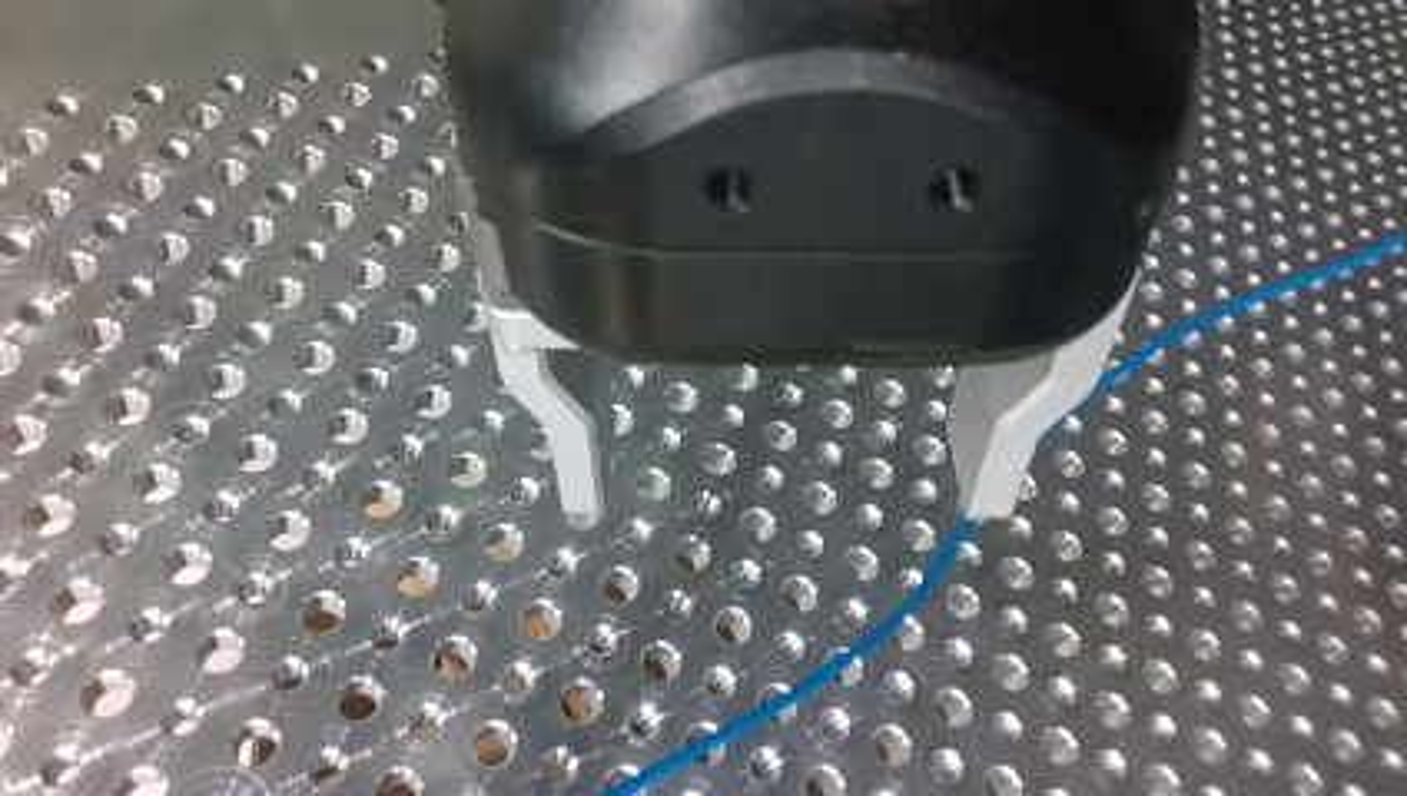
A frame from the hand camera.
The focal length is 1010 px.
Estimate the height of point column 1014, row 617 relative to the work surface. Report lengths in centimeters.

Around 0.0 cm

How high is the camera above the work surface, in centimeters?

Around 21.3 cm

